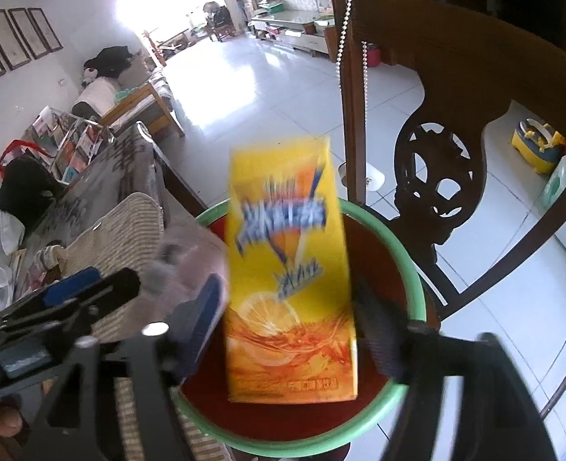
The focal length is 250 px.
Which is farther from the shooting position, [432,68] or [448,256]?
[448,256]

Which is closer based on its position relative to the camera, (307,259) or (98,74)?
(307,259)

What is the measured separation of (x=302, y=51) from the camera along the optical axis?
229.1 cm

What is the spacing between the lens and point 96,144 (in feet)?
4.499

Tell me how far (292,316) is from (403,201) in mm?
388

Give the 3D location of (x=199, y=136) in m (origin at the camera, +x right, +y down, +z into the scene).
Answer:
(-0.680, -0.745, 1.880)

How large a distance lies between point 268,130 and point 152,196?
1352 mm

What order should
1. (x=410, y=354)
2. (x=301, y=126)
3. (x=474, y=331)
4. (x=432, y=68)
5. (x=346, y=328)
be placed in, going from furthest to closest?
(x=301, y=126) → (x=474, y=331) → (x=432, y=68) → (x=346, y=328) → (x=410, y=354)

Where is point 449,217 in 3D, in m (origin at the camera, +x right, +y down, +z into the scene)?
(0.261, -0.016, 0.339)

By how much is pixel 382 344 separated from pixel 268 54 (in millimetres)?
3253

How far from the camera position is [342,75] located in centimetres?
34.0

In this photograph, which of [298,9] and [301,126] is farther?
[298,9]

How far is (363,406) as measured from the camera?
0.454 feet

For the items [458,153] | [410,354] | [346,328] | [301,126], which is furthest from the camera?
[301,126]

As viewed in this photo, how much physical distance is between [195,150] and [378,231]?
1.856m

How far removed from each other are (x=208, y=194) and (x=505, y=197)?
1.672 meters

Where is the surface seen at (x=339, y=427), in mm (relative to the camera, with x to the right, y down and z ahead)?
(36, 132, 129)

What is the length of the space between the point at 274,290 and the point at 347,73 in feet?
1.209

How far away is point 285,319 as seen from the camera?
0.102 m

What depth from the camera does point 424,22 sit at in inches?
7.17

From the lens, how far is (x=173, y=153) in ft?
6.149

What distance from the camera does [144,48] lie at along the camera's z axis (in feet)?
8.010

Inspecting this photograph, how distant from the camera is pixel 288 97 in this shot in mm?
1810
